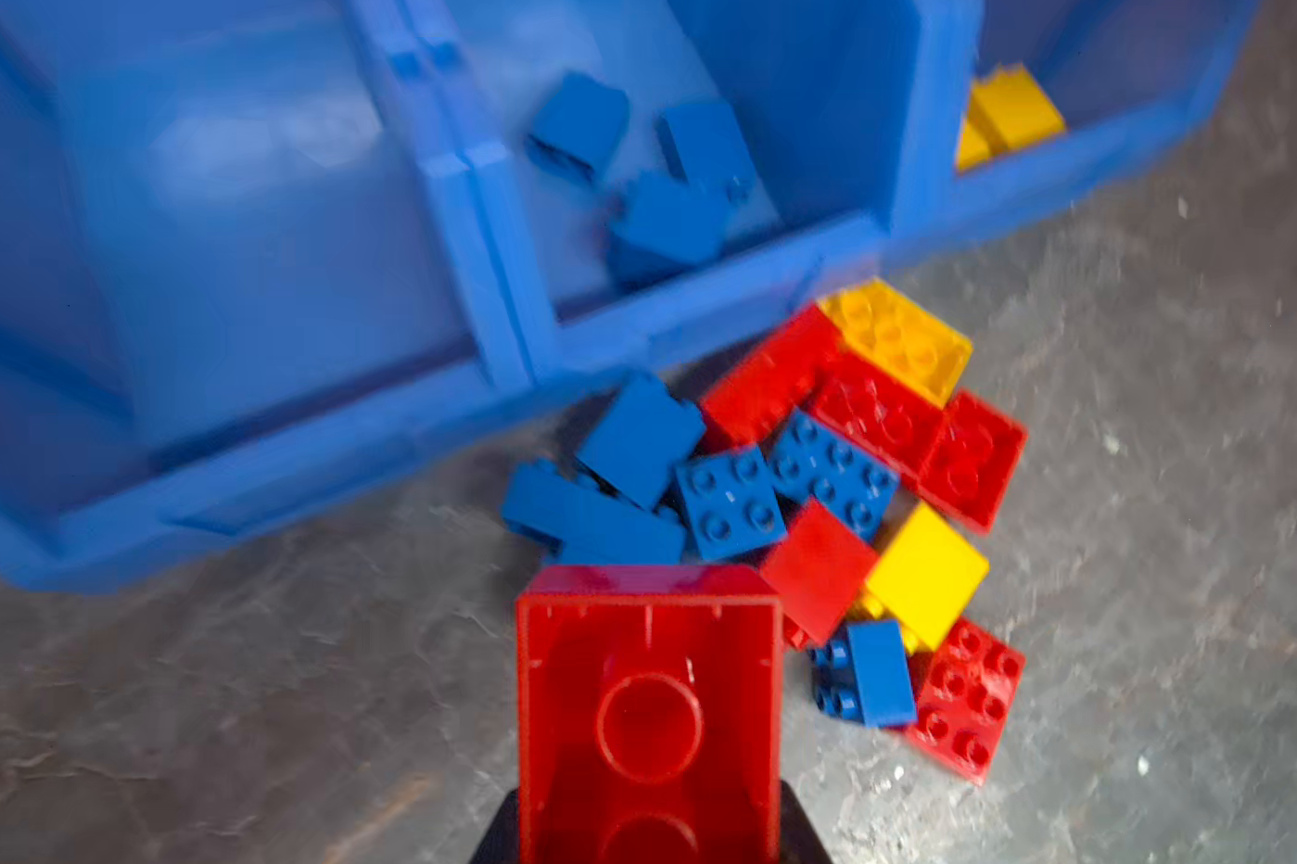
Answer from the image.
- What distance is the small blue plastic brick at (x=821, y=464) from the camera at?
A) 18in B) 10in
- B
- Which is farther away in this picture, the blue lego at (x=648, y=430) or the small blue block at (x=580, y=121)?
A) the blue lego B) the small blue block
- B
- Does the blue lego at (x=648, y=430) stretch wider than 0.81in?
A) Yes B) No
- A
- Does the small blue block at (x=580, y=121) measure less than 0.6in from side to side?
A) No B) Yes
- A
